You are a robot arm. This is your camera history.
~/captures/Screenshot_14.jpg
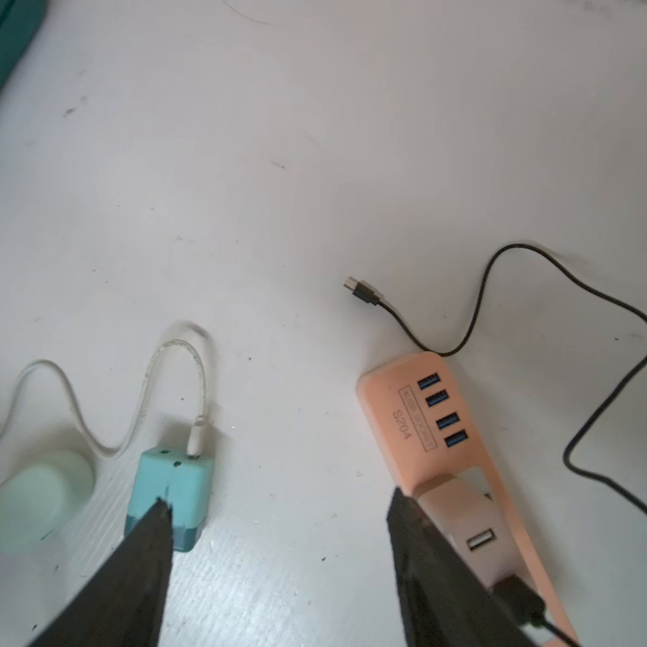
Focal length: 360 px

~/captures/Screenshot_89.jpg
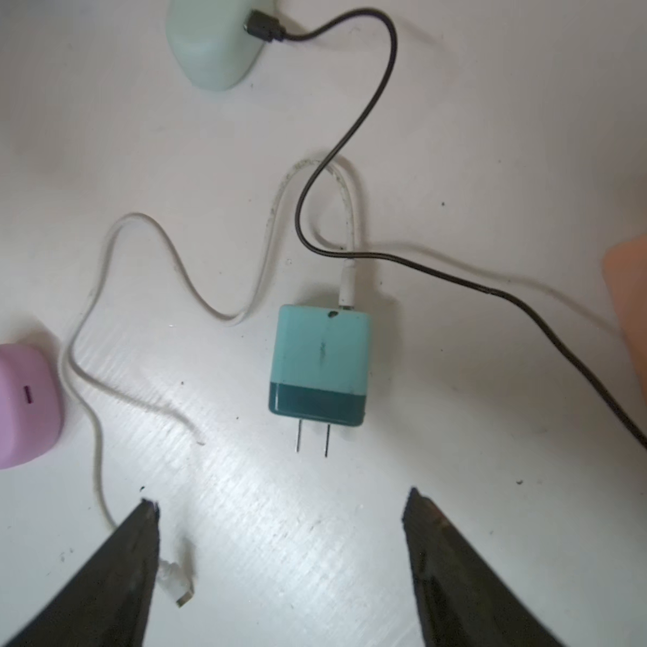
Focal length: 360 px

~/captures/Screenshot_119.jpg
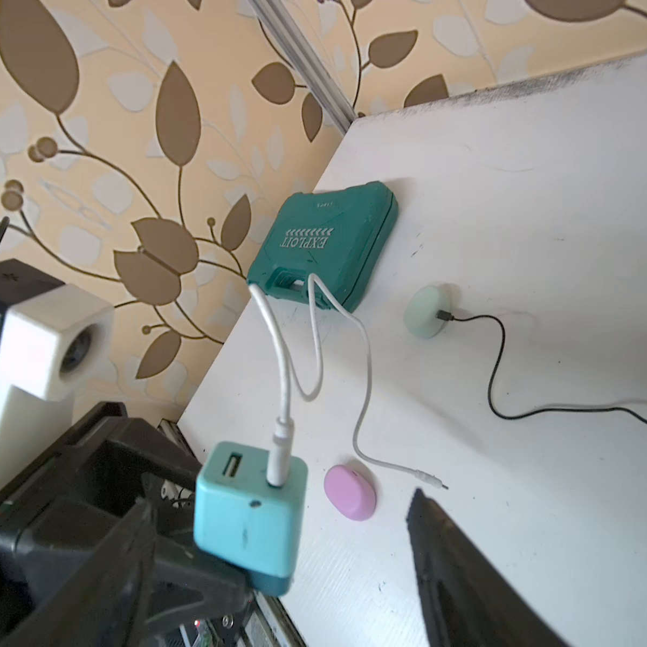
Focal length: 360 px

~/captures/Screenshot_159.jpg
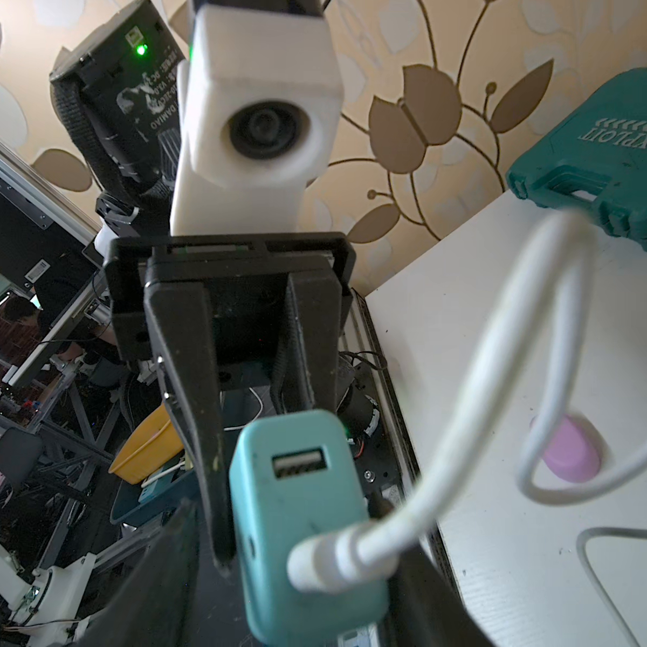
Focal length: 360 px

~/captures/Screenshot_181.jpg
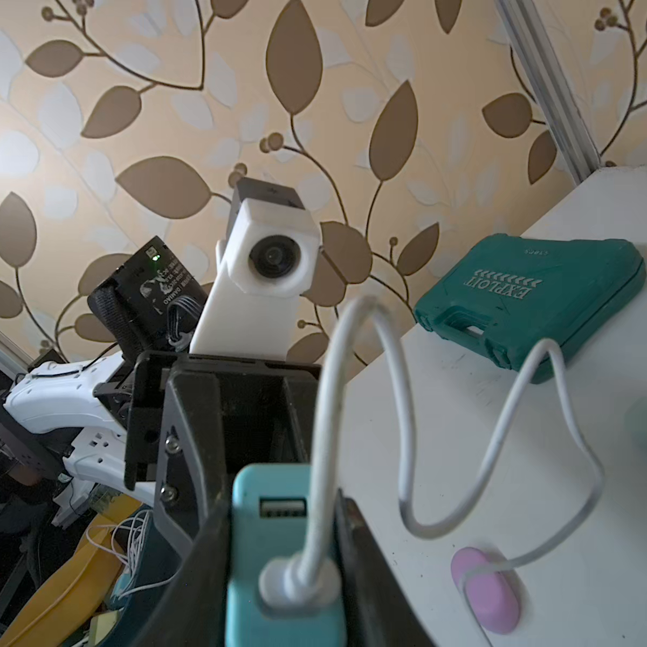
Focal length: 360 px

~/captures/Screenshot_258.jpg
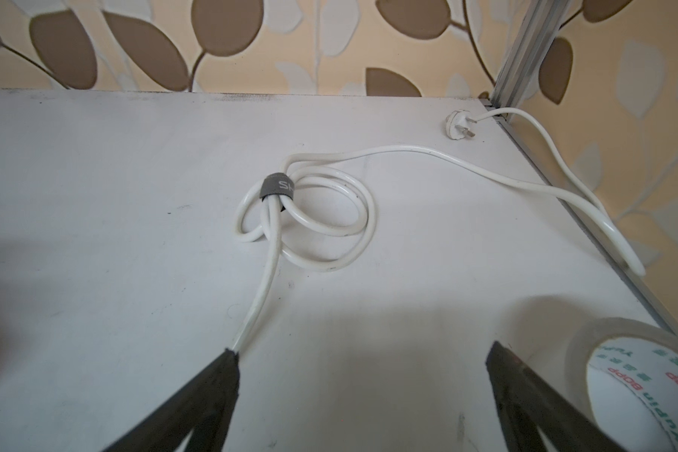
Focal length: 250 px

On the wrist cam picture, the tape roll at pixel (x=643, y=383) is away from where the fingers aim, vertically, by 0.057 m down.
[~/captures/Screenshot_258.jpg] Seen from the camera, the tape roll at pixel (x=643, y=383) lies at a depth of 0.147 m.
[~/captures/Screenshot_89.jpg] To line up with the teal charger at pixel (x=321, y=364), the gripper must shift right.
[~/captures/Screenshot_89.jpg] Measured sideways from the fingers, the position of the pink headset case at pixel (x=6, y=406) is 0.135 m left.
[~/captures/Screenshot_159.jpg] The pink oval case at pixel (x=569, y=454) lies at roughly 0.326 m from the camera.
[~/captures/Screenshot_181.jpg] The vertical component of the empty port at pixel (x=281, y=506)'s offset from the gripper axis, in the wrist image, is 0.010 m up.
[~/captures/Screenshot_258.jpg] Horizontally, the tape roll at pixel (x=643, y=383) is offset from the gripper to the right.
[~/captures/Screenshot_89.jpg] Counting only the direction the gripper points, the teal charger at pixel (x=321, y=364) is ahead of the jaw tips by 0.066 m.
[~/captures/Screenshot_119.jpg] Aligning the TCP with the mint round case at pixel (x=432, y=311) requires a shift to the right.
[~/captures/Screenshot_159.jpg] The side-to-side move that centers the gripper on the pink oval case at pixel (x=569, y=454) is 0.260 m right.
